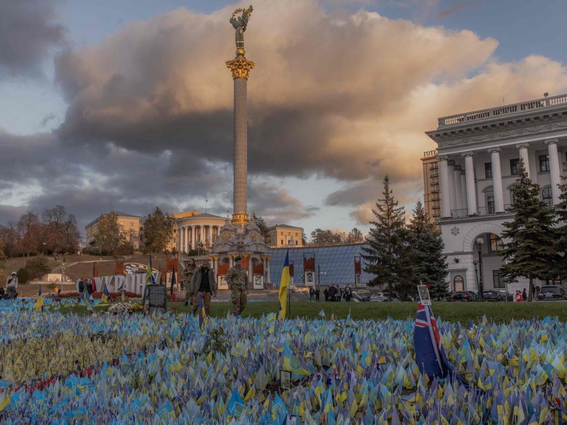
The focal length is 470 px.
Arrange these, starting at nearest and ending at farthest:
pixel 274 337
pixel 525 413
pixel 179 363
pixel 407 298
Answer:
1. pixel 525 413
2. pixel 179 363
3. pixel 274 337
4. pixel 407 298

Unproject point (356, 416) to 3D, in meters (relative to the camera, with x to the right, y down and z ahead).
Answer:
(0.63, 1.74, 4.03)

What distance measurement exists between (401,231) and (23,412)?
3243 centimetres

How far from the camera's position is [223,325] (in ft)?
32.0

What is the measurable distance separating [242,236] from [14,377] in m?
53.1

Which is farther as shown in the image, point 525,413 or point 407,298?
point 407,298

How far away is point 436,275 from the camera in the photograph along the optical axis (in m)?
42.3

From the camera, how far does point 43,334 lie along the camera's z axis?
10.6 metres

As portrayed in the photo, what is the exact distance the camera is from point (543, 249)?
3211cm

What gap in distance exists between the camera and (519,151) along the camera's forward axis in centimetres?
4948

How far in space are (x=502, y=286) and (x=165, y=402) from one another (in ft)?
169

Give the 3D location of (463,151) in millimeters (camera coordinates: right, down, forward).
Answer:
(19593, -6591, 51541)

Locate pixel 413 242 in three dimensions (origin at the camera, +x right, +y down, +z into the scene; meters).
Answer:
(10.18, 2.39, 37.10)

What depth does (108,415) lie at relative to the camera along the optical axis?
12.8ft

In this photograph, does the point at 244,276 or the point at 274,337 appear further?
the point at 244,276

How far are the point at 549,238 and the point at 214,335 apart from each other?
104ft

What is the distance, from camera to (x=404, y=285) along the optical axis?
34.6 metres

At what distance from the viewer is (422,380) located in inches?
179

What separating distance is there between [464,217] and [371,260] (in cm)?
1844

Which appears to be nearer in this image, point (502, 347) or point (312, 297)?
point (502, 347)

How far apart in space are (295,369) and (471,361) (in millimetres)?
2042

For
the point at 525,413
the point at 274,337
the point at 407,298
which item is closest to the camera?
the point at 525,413

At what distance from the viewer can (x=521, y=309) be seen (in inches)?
584
